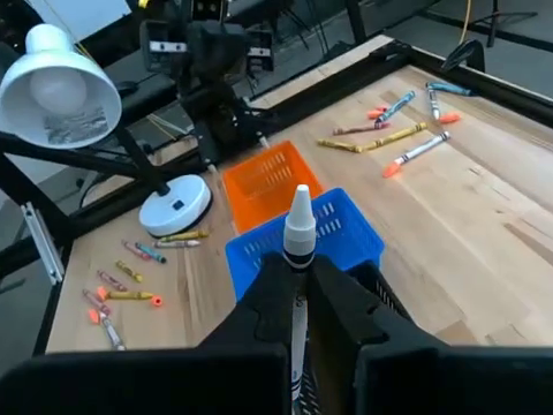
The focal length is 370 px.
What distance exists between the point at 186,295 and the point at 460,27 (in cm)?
278.0

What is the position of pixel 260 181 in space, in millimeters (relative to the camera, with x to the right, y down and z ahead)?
(-24, -40, 579)

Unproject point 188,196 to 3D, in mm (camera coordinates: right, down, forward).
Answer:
(-145, -18, 610)

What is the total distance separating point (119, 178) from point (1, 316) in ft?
6.056

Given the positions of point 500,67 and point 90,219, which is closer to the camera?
point 90,219

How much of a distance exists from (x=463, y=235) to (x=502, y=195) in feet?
0.230

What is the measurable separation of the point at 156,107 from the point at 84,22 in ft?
7.202

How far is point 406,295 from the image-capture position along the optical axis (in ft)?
1.224

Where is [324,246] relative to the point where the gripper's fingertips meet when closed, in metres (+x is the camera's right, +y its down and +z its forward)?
(0.049, 0.028, 0.348)

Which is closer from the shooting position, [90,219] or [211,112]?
[211,112]

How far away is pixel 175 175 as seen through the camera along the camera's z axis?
0.694 metres

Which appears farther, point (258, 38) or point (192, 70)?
point (258, 38)

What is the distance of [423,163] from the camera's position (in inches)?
19.66

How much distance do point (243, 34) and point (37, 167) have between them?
10.559 ft

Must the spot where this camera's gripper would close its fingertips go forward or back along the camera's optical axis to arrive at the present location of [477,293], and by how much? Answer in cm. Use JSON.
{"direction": "forward", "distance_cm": 23.9}

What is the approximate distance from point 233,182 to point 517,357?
53.7cm

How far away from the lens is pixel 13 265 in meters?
0.714

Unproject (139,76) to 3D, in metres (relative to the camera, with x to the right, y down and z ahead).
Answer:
(-0.407, -0.389, 1.100)

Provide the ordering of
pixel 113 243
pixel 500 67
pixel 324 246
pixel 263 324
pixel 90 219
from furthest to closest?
pixel 500 67
pixel 90 219
pixel 113 243
pixel 324 246
pixel 263 324

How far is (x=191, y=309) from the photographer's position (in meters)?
0.468

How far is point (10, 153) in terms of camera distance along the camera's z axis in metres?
0.595

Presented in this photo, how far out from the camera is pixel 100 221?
71.0cm

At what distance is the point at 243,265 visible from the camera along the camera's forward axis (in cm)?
44.1

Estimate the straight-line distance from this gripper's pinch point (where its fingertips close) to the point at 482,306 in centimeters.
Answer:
29.7

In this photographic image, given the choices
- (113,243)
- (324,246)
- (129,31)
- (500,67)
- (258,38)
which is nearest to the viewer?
(324,246)

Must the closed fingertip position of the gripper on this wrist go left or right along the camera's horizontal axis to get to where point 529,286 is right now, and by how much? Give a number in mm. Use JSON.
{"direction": "right", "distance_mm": 217}

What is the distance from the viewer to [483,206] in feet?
1.356
